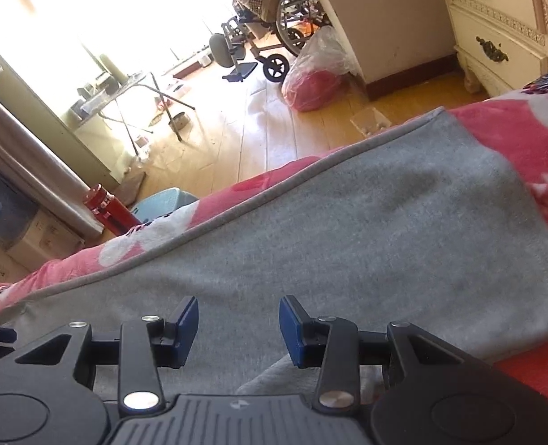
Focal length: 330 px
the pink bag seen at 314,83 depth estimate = 1.32 m
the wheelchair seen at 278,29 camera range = 1.40 m
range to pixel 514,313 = 0.16 m
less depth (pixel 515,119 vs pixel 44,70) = pixel 515,119
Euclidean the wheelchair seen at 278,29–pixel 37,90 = 1.37 m
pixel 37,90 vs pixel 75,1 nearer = pixel 37,90
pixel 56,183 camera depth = 1.43 m
